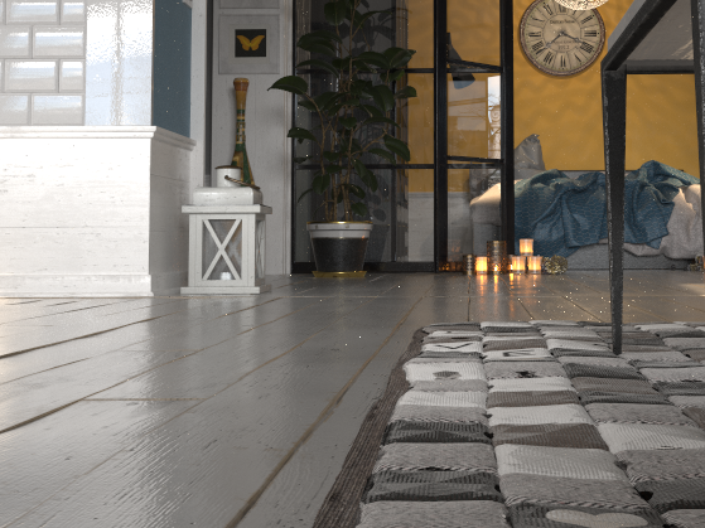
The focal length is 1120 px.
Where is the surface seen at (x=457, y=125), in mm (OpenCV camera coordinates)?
(595, -789, 6302)

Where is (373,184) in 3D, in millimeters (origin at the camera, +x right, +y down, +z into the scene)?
(121, -447, 6276)

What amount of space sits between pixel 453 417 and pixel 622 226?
2.18 feet

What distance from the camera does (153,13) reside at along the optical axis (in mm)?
3959

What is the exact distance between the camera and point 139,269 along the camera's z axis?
399cm

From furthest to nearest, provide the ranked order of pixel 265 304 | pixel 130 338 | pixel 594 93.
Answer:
pixel 594 93
pixel 265 304
pixel 130 338

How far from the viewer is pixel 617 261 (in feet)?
5.42

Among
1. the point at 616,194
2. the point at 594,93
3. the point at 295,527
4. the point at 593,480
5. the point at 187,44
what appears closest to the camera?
the point at 295,527

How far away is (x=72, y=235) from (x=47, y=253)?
0.11m

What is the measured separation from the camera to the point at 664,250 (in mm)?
6929

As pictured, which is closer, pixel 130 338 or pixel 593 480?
pixel 593 480

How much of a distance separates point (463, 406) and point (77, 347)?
3.74 ft

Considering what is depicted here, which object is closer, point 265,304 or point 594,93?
point 265,304

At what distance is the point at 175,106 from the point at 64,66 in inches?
18.8

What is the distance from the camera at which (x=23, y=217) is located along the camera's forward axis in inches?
159

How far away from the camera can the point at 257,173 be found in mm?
6615

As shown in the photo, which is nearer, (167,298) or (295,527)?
(295,527)

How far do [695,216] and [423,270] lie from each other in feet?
5.94

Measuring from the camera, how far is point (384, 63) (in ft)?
20.4

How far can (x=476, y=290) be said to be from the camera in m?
4.27

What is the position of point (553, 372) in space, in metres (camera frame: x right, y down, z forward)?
(0.25, 0.14, 1.41)

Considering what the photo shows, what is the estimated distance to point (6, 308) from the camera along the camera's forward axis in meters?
3.38

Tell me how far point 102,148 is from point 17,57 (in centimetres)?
44
